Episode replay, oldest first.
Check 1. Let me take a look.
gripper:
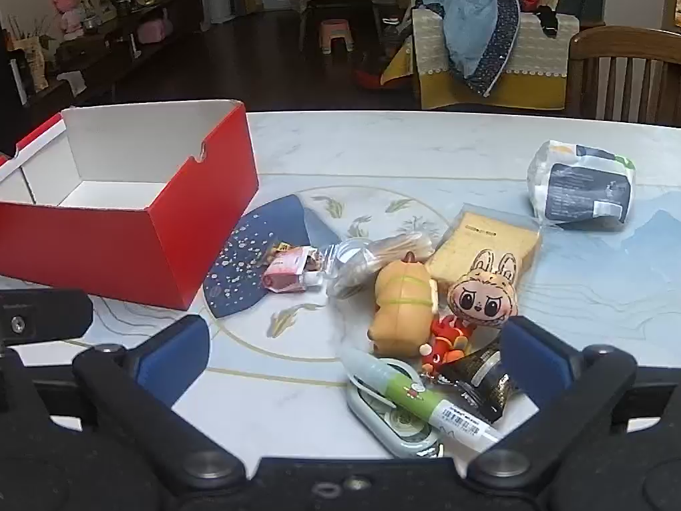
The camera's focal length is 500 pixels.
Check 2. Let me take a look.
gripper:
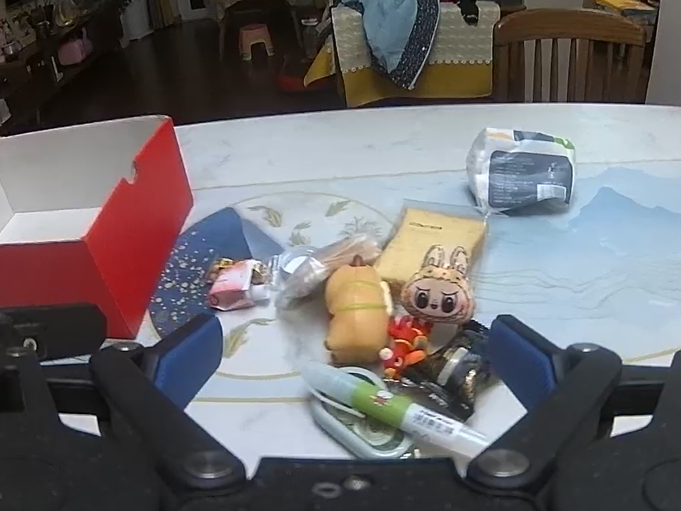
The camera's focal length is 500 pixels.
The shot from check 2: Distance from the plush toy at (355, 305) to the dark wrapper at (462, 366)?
Approximately 9 centimetres.
